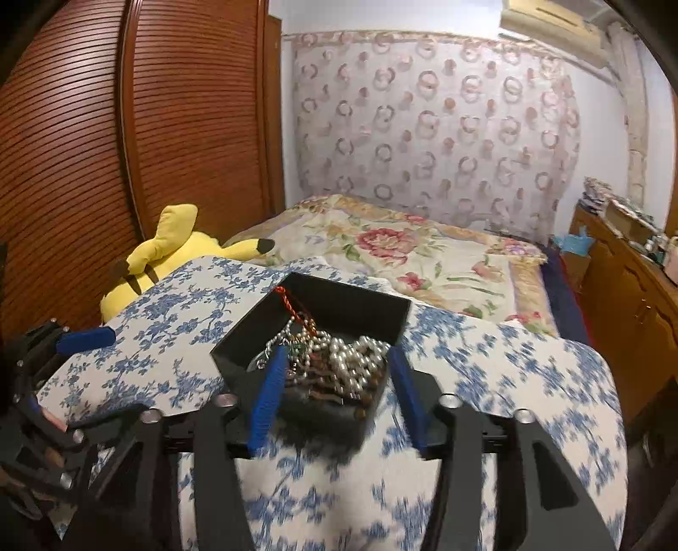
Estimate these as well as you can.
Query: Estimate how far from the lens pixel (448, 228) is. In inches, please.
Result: 48
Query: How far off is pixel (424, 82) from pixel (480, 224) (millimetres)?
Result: 1175
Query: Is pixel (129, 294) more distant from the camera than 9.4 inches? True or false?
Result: true
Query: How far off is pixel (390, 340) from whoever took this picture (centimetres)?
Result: 25
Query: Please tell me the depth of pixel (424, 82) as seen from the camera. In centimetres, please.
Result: 139
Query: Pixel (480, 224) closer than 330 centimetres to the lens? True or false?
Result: true
